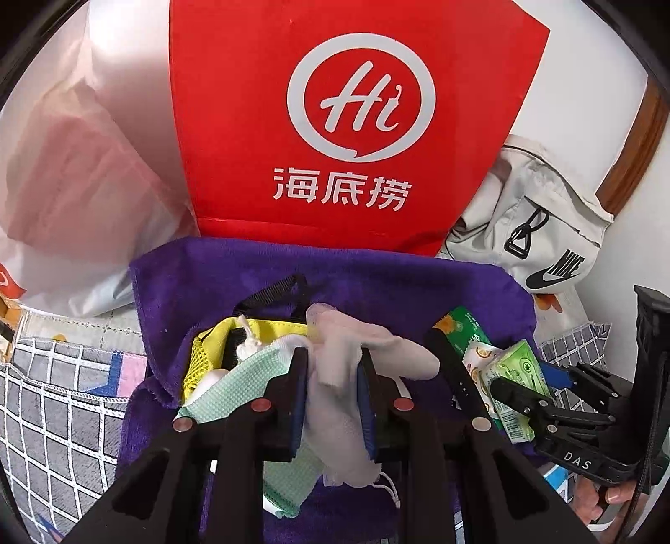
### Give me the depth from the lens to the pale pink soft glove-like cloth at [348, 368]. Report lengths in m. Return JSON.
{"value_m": 0.103}

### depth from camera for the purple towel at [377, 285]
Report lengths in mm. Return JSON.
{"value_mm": 228}

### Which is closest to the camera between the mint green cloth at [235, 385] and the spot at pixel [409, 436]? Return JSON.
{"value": "spot at pixel [409, 436]"}

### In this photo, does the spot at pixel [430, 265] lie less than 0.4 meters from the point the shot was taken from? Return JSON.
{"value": true}

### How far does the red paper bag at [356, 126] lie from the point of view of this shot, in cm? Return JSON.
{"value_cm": 12.8}

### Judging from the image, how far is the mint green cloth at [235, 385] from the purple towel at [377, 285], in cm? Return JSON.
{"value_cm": 16.0}

